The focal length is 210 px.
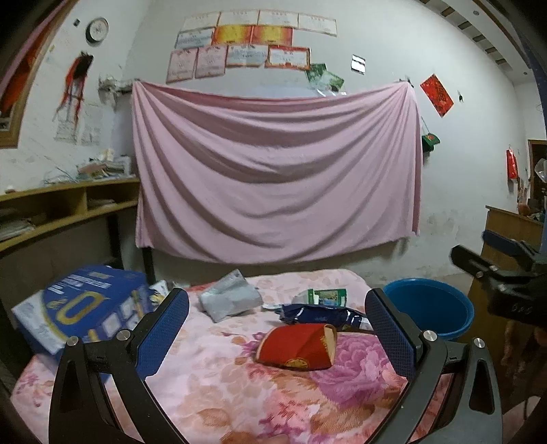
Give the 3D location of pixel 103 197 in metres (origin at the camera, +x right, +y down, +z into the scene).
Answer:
(-0.908, -0.175, 0.828)

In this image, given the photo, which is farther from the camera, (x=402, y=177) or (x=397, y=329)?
(x=402, y=177)

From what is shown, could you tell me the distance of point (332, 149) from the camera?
1.095 meters

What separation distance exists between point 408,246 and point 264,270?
1051 mm

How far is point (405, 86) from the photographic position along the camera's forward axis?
100.6cm

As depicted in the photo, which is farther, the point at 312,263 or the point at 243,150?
the point at 312,263

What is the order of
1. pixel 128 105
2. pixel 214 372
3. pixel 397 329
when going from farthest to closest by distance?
pixel 128 105 → pixel 214 372 → pixel 397 329

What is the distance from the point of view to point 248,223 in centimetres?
113.0

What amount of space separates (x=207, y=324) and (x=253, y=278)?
0.178m

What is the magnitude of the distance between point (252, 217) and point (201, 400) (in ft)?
3.338

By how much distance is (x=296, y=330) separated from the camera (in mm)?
231

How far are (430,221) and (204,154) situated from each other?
1.623 m

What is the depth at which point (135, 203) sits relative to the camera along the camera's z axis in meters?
0.999

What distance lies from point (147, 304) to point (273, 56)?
1.408 m

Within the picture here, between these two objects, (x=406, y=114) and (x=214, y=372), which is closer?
(x=214, y=372)

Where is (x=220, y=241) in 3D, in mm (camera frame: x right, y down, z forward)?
(-295, 60, 1120)

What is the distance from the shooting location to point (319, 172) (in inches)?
44.65

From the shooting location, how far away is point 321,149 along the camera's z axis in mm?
1095

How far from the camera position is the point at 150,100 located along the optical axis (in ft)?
3.007

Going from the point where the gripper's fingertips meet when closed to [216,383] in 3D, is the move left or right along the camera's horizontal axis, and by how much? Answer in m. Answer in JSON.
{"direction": "left", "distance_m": 0.061}

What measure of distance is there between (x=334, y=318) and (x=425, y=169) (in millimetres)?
1481

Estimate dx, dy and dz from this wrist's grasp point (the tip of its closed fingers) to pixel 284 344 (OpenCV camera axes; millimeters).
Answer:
(12, 94, 82)

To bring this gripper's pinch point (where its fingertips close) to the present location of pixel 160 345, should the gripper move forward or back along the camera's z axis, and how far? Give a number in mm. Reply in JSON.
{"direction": "back", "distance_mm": 59}

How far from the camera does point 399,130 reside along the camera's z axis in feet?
3.504

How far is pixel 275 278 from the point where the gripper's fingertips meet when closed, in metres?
0.322

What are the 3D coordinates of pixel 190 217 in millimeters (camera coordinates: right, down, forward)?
(-454, -68, 1074)

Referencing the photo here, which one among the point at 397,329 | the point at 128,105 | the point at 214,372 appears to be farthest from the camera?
the point at 128,105
